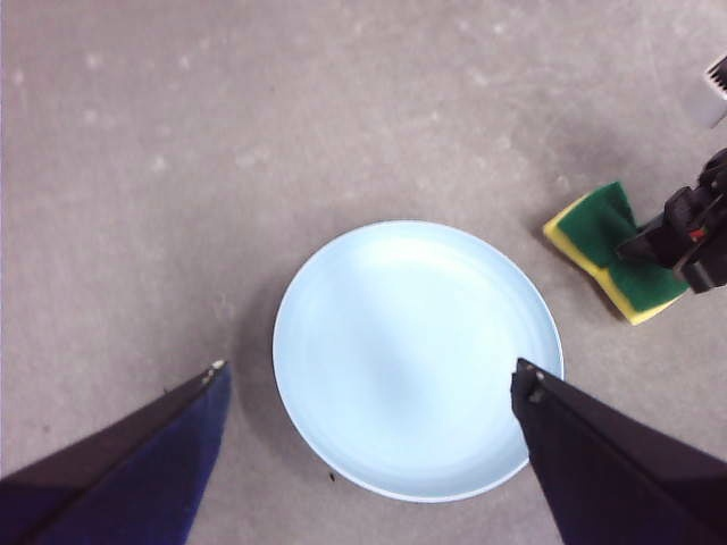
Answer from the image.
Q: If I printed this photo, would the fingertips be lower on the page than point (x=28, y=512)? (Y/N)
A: N.
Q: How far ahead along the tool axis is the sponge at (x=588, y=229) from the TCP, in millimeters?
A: 299 mm along the approach axis.
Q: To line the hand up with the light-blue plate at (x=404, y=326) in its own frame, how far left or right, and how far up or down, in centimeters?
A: Shift 2.4 cm right and 10.3 cm down.
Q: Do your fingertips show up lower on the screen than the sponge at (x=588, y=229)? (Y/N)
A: Y.
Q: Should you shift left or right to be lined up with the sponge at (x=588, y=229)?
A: Right, I think.
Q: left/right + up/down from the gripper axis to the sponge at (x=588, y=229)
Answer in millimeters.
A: It's 174 mm right and 42 mm down in the gripper's frame.
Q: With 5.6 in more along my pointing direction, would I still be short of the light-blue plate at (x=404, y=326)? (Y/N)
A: Y
